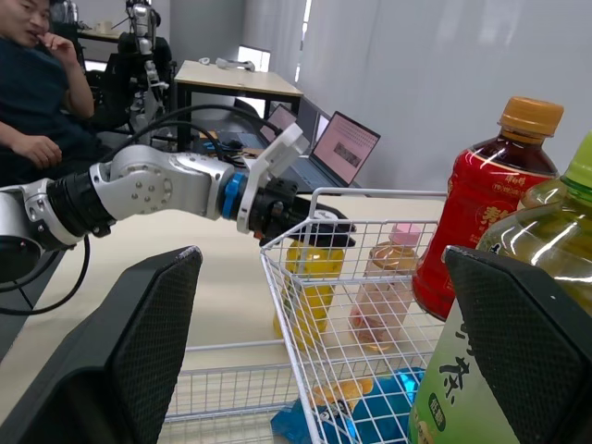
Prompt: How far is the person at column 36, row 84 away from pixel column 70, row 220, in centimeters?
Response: About 107.2 cm, straight-line.

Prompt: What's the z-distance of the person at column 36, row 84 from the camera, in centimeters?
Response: Its depth is about 111.1 cm.

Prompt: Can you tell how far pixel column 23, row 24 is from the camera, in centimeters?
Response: About 104.5 cm from the camera.

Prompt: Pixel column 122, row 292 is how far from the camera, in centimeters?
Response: The camera is 6.9 cm from pixel column 122, row 292.

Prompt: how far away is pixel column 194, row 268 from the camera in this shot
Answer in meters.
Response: 0.097 m.

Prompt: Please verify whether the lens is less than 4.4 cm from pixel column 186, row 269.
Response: No.

